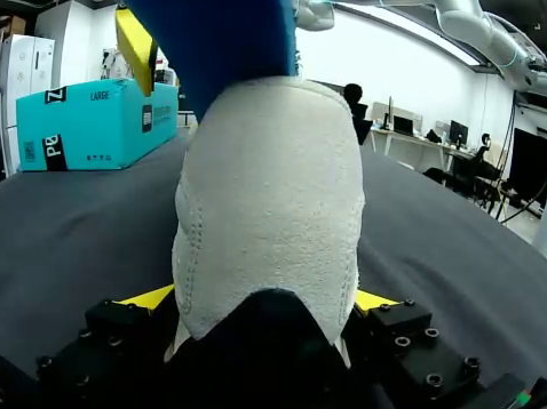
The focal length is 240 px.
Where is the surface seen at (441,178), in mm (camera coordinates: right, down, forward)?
(2386, -343, 2819)

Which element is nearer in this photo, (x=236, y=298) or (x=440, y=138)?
(x=236, y=298)

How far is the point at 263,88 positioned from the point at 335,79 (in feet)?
11.448

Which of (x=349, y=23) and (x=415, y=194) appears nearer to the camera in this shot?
(x=415, y=194)

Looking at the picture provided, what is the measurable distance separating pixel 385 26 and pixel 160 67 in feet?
10.864

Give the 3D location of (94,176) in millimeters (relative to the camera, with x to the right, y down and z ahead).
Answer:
(-284, -43, 306)

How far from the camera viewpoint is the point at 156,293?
0.087 metres

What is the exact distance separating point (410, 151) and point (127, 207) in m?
4.037

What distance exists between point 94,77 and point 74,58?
0.465 metres

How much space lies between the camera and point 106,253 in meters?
0.158

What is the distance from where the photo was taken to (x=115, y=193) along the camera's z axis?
26.1 centimetres

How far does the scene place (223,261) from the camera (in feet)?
0.200

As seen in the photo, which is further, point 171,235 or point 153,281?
point 171,235

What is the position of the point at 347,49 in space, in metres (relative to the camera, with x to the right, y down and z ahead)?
(1.079, -2.177, 2.800)

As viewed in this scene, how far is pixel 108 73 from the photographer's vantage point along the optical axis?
2451 mm

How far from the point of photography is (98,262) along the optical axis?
14.6 cm

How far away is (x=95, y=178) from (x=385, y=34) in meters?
4.024

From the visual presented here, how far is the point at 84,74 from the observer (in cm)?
230.9

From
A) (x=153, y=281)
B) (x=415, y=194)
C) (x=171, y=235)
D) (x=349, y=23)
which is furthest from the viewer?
(x=349, y=23)

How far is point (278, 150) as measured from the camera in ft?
0.201

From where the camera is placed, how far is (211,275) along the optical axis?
62 millimetres

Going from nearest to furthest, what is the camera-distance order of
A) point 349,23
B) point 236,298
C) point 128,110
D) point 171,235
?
point 236,298 < point 171,235 < point 128,110 < point 349,23

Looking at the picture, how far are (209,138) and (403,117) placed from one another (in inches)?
151.89
